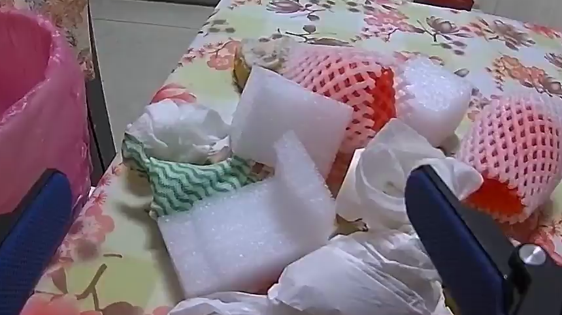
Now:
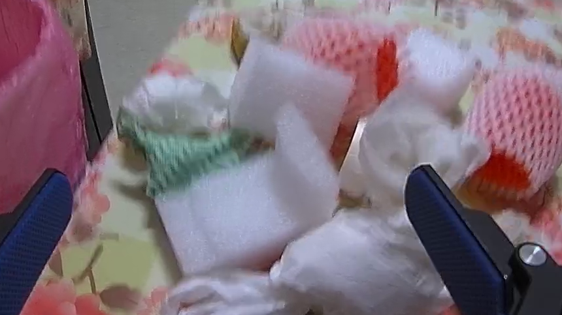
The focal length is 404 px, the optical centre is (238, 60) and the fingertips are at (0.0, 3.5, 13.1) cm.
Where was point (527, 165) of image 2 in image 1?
[520, 190]
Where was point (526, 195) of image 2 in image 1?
[519, 220]
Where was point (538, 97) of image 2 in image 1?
[532, 124]
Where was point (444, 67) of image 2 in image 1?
[440, 96]
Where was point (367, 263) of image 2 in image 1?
[362, 284]
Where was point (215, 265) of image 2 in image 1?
[216, 286]
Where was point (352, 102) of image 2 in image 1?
[350, 131]
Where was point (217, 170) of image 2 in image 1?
[219, 194]
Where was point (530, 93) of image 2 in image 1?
[524, 121]
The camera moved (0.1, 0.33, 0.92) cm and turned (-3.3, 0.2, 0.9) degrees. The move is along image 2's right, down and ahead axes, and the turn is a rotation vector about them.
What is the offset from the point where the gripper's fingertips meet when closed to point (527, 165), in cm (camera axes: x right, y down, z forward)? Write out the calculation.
In image 1: (520, 190)
Lens distortion: too large to triangulate
Depth by eye ~ 19.8 cm
Right of the camera ~ 18.0 cm
Down from the camera ~ 6.6 cm
Offset = (right, down, depth) - fingertips = (18.0, 6.6, 19.8) - (0.0, 3.5, 13.1) = (18.0, 3.1, 6.7) cm
Between the fingers? no
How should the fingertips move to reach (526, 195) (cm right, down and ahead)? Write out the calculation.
In image 1: (519, 220)
Lens distortion: too large to triangulate
Depth by eye ~ 20.4 cm
Right of the camera ~ 18.9 cm
Down from the camera ~ 8.9 cm
Offset = (right, down, depth) - fingertips = (18.9, 8.9, 20.4) - (0.0, 3.5, 13.1) = (18.9, 5.4, 7.3) cm
Between the fingers? no
